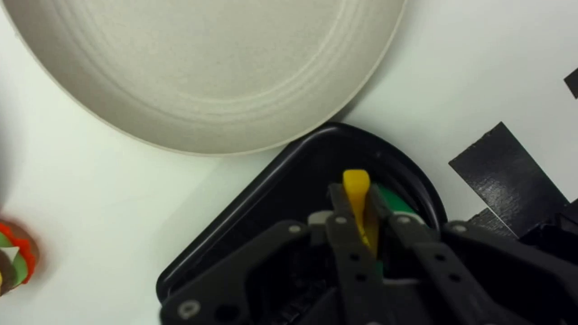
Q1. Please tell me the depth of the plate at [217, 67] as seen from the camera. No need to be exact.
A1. 24cm

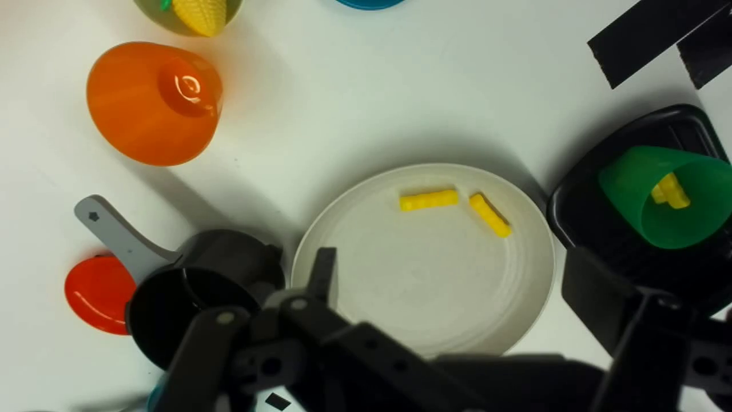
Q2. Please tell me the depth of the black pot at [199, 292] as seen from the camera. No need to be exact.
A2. 41cm

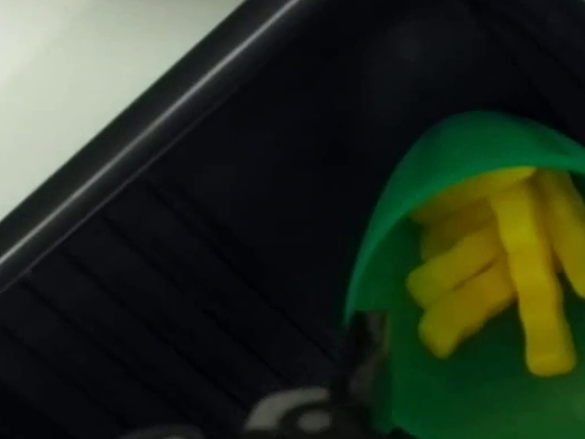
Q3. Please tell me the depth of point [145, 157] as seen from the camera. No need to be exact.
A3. 23cm

